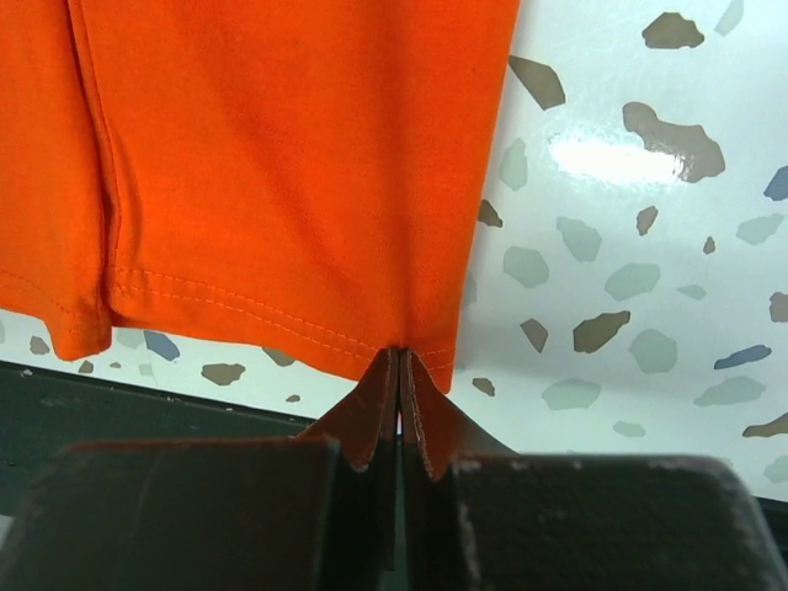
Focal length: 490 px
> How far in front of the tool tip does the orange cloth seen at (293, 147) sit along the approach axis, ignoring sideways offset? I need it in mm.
The orange cloth seen at (293, 147): 38 millimetres.
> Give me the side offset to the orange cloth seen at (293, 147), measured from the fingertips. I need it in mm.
Looks like 29 millimetres left.
